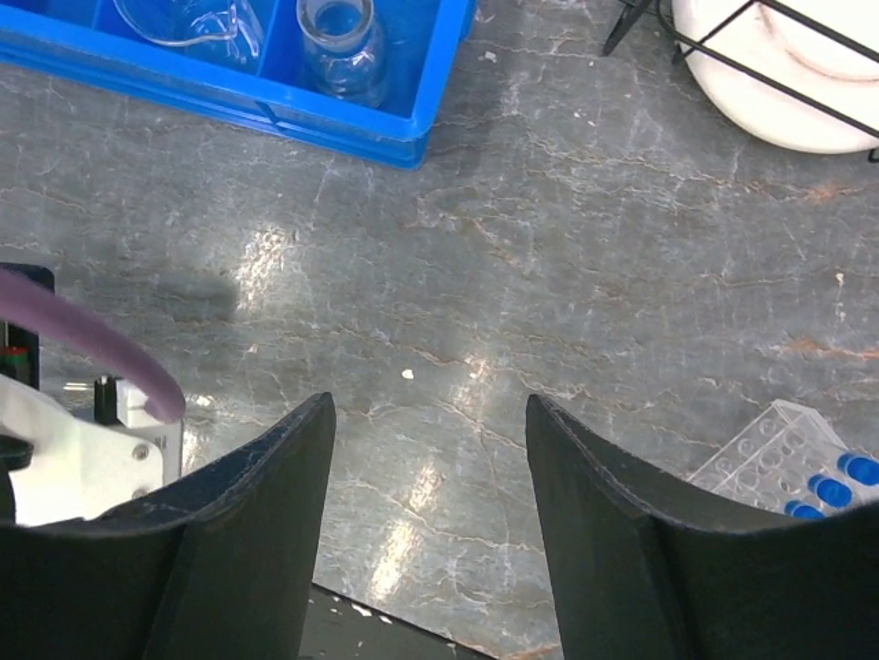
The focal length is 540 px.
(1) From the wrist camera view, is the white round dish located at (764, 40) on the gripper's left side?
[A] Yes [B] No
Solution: [B]
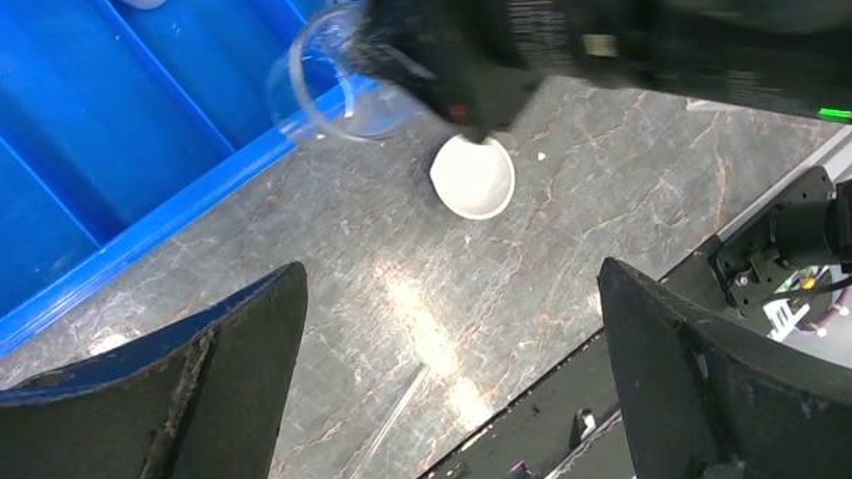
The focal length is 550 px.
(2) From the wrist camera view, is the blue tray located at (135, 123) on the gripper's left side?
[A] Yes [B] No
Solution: [A]
